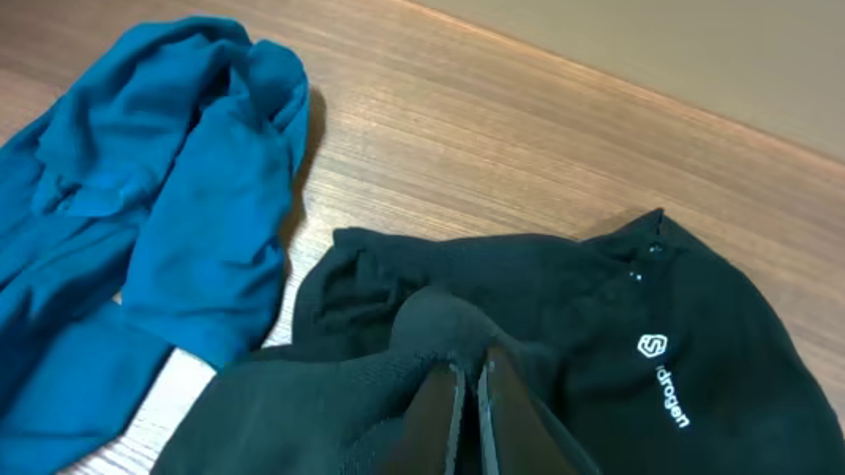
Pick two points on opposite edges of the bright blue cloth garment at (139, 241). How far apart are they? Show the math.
Physical size: about 28.3 cm
Edge pixels: (139, 26), (139, 401)
Apparent size = 401 - 26 = 375 px
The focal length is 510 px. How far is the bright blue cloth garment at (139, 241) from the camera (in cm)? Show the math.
Distance = focal length * physical size / apparent size = 510 * 28.3 / 375 = 38.5 cm
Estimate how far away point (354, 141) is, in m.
0.501
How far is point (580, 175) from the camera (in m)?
0.519
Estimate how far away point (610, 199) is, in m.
0.511
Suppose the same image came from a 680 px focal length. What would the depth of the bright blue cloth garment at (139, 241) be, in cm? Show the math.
Distance = focal length * physical size / apparent size = 680 * 28.3 / 375 = 51.3 cm
